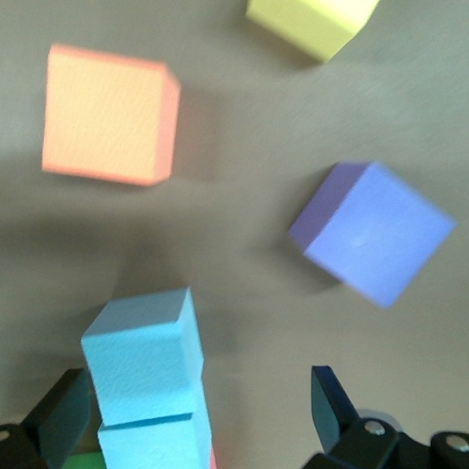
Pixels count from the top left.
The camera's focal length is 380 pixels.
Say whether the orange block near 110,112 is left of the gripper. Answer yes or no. Yes.
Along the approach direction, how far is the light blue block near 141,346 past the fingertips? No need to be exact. 2 in.
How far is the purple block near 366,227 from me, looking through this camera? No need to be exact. 8 in.
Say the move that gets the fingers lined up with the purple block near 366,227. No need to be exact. 4 in right, 2 in up.
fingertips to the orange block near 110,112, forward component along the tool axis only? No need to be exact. 2 in.
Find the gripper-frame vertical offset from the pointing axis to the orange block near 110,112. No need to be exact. 5 in up.
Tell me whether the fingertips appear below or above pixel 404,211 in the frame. Below.
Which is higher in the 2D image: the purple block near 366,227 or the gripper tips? The purple block near 366,227.
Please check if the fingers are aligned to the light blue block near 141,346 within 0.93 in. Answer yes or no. No.
